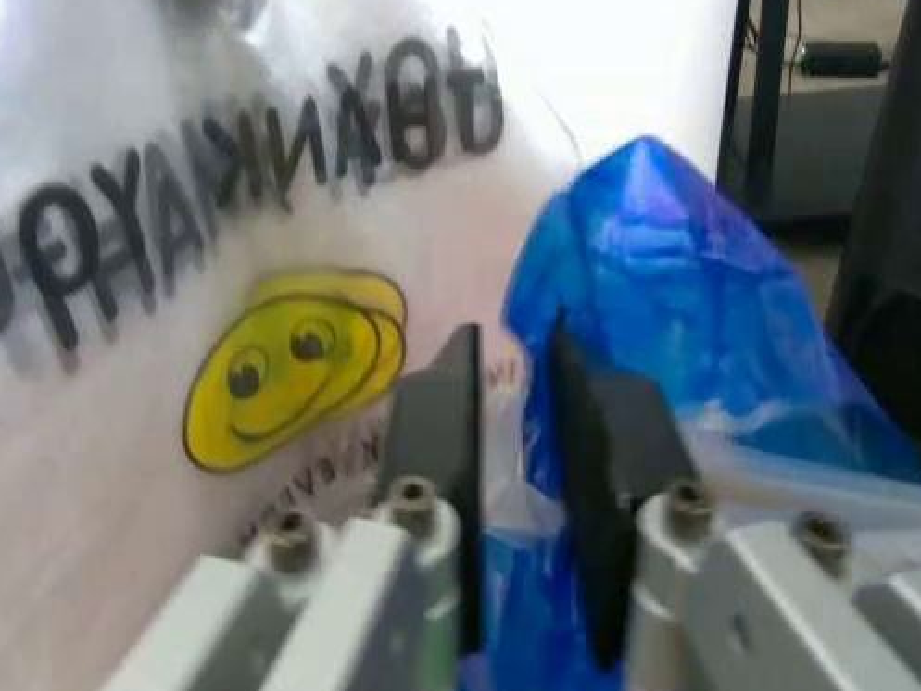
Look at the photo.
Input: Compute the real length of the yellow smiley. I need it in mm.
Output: 113
